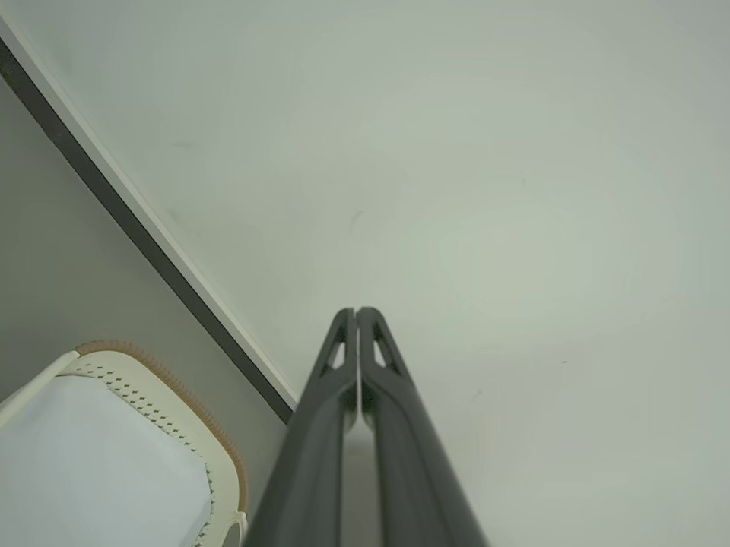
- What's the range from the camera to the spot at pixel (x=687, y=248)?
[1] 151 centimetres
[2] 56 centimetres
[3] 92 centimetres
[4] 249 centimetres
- [2] 56 centimetres
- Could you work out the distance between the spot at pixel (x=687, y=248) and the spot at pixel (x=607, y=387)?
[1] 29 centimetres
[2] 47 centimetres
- [1] 29 centimetres
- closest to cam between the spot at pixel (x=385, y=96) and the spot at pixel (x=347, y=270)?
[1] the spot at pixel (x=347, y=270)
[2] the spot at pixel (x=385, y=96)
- [2] the spot at pixel (x=385, y=96)
